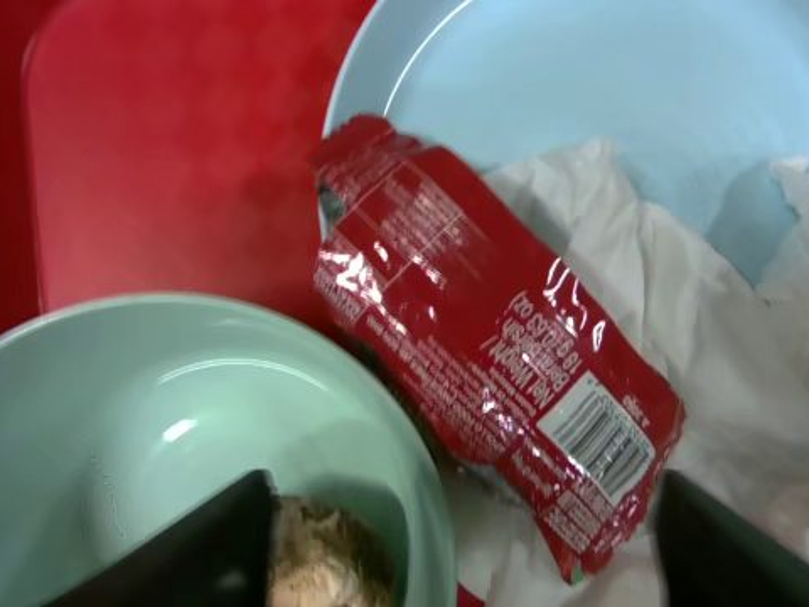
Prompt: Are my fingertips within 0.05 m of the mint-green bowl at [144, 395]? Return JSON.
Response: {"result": false}

